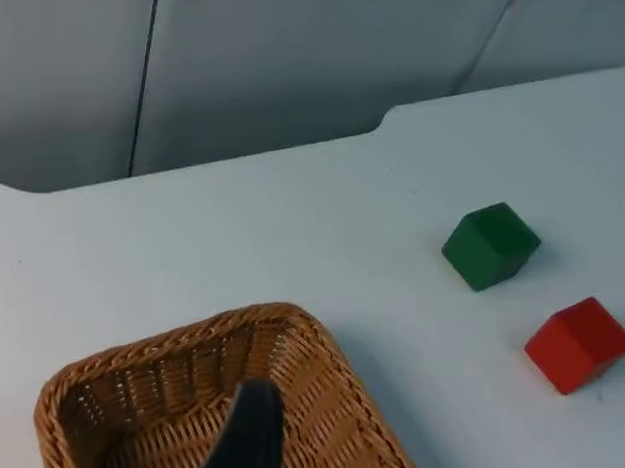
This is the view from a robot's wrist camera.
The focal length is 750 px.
I'm about to grab the red cube @ (x=581, y=340). How wide is it? Tell me briefly.
The red cube @ (x=581, y=340) has a width of 7.1cm.
